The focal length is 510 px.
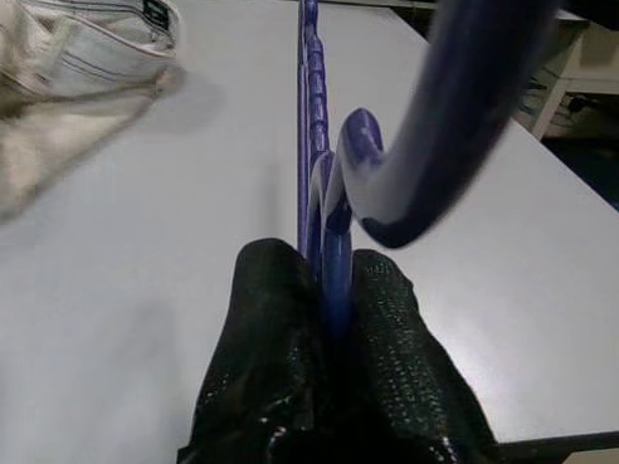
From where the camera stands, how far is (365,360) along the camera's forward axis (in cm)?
6.4

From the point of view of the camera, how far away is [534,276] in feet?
1.09

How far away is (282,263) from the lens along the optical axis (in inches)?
3.07

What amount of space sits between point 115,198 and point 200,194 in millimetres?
56

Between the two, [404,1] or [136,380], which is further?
[404,1]

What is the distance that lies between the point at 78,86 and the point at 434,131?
1.323 feet

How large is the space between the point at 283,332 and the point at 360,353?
0.033 ft

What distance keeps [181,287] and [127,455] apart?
0.10 meters

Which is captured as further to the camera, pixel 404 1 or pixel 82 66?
pixel 404 1

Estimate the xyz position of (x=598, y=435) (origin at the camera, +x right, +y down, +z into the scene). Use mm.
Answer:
(136, 96, 248)

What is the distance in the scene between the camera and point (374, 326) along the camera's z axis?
0.07 m

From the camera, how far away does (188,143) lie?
388mm

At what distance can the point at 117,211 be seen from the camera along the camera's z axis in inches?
12.34

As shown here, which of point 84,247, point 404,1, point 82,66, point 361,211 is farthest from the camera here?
point 404,1

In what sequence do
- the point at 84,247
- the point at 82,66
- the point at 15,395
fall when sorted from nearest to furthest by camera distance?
the point at 15,395
the point at 84,247
the point at 82,66

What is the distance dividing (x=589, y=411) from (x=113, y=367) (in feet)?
0.76

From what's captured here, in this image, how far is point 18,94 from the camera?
0.36 meters

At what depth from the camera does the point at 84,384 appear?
0.22m

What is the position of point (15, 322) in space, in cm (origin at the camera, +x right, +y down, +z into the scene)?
(-14.3, 4.4, 23.7)

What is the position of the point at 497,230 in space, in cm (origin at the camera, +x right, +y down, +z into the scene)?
(13.2, -0.1, 36.3)

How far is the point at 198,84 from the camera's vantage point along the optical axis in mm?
472

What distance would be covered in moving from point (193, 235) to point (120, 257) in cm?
4.6
